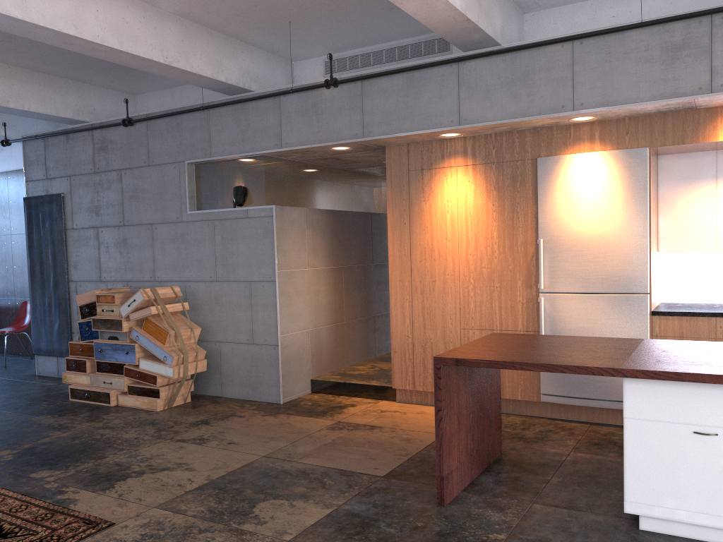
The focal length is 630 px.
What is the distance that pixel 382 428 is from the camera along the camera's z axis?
573cm

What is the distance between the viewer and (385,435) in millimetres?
5537

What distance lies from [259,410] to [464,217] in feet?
9.52

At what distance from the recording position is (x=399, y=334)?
259 inches

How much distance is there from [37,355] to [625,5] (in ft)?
28.1

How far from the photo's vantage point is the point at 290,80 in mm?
7640

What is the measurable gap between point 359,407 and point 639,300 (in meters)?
2.94

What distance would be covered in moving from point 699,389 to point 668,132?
2.73 metres

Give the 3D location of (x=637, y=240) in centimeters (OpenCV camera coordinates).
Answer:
(214, -38, 536)

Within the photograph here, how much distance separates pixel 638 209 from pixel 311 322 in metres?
3.75

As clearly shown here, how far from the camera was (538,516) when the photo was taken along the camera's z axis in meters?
3.79

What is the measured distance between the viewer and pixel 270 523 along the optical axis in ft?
12.5

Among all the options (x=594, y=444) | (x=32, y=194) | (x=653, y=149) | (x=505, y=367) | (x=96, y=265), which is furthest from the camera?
(x=32, y=194)

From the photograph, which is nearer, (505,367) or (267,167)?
(505,367)

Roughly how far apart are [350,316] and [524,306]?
8.99 ft

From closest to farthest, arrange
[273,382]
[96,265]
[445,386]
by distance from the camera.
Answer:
[445,386] → [273,382] → [96,265]

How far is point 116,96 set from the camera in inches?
345

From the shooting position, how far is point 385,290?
881 centimetres

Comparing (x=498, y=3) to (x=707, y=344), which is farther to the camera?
(x=498, y=3)

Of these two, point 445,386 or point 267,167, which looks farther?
point 267,167

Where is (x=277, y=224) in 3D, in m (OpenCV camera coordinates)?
(-1.19, -0.64, 6.72)

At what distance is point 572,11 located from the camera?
6072 millimetres

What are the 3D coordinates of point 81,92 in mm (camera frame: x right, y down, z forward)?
(-4070, -2556, 8294)
